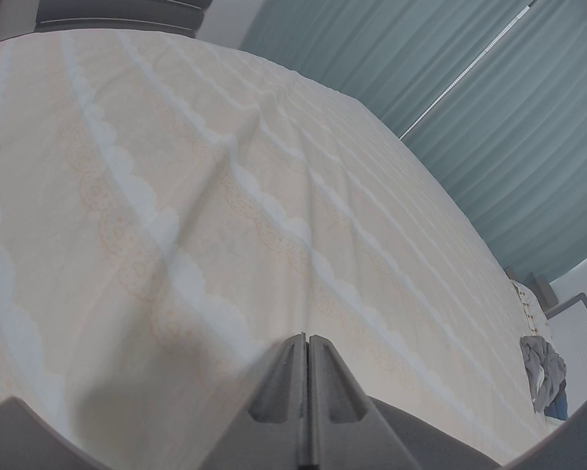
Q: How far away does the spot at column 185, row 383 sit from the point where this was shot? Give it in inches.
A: Approximately 2.6 inches.
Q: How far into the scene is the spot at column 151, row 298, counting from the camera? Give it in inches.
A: Approximately 3.0 inches.
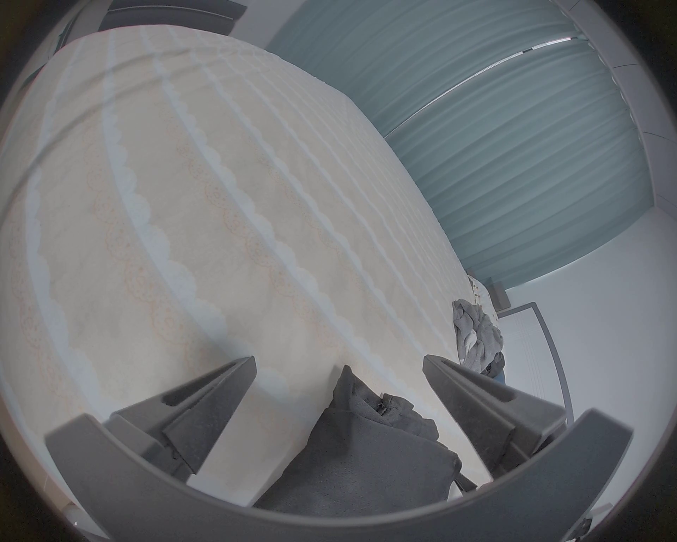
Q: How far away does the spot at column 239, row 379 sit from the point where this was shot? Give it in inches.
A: Approximately 3.0 inches.
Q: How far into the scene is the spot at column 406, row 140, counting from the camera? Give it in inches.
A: Approximately 45.6 inches.
